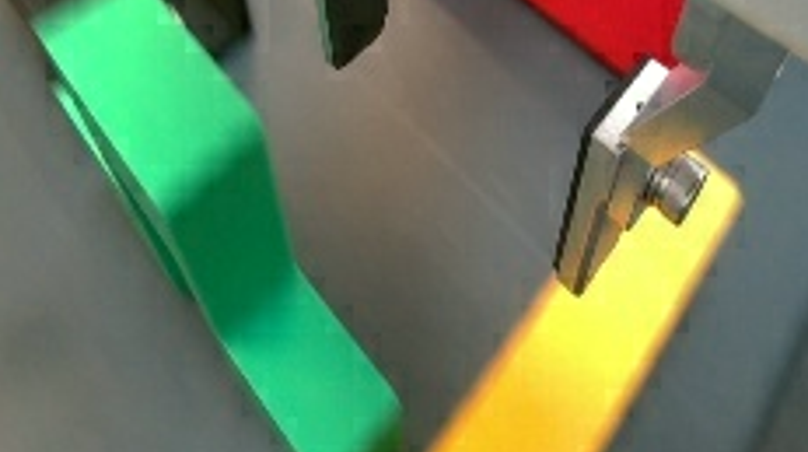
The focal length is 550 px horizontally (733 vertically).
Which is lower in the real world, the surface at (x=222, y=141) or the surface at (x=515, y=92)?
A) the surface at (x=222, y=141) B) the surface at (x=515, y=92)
B)
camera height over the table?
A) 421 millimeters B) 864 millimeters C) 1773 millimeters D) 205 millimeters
D)
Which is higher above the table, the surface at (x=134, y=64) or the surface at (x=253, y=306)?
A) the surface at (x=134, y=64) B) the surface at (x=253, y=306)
A)
